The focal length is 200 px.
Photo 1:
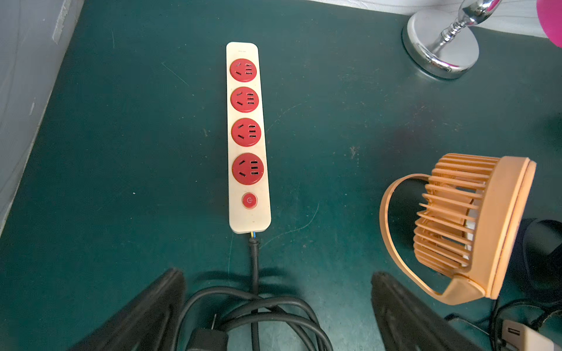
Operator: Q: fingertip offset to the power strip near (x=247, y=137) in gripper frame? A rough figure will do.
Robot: Approximately 1 inch to the left, 1 inch up and 6 inches forward.
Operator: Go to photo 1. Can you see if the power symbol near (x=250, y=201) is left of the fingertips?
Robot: yep
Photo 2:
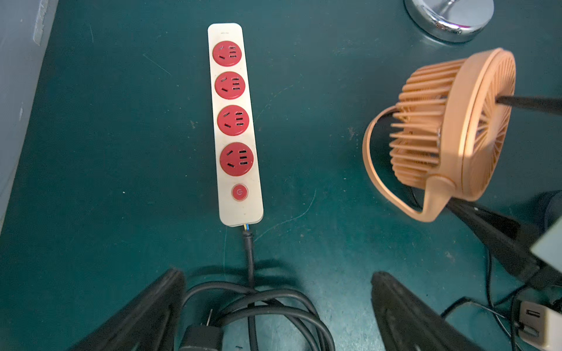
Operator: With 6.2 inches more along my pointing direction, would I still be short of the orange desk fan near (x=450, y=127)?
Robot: nope
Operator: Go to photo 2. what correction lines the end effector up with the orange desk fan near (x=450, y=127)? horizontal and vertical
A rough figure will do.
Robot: Move 5 inches to the right and 2 inches up to align with the orange desk fan near (x=450, y=127).
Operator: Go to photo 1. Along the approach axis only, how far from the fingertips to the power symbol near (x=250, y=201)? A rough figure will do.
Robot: The power symbol near (x=250, y=201) is 5 inches ahead.
